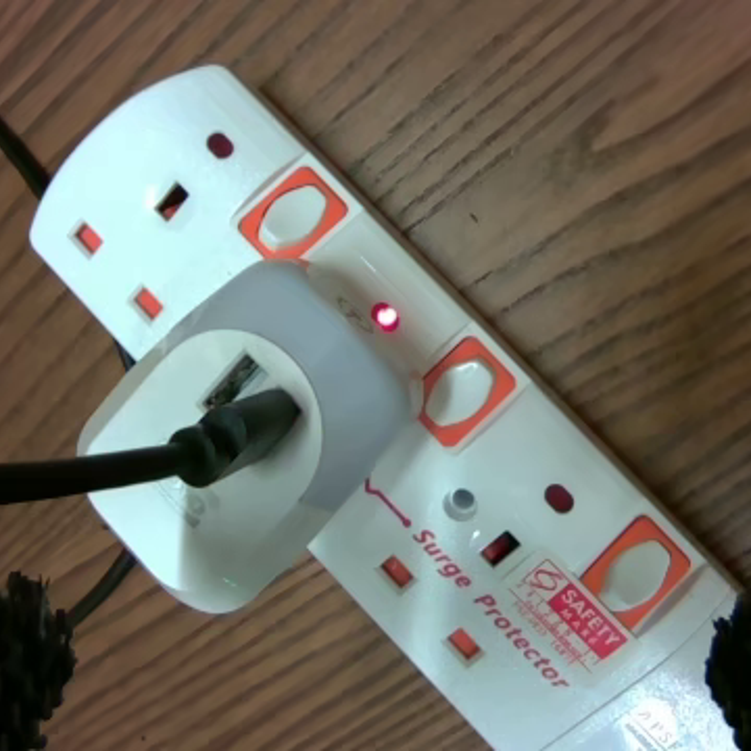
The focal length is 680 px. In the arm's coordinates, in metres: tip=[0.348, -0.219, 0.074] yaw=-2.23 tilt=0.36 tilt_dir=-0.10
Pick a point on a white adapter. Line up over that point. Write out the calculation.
White adapter: at (215, 535)
Spot straight below the gripper: (453, 501)
Offset right in the image ≈ -0.039 m
Offset up in the image ≈ 0.001 m
Image right, in the arm's axes = (cos(yaw), sin(yaw)) = (cos(-2.23), sin(-2.23)) = (-0.612, -0.790)
Image up, in the arm's axes = (-sin(yaw), cos(yaw)) = (0.790, -0.612)
Move = offset right * image right + offset up * image up = -0.039 * (-0.612, -0.790) + 0.001 * (0.790, -0.612) = (0.025, 0.030) m
Goal = tip + move = (0.348, -0.219) + (0.025, 0.030) = (0.373, -0.189) m
Distance to move = sqrt(0.025^2 + 0.030^2) = 0.039 m
Already lined up (within 0.02 m)? 0.039 >= 0.02, so no
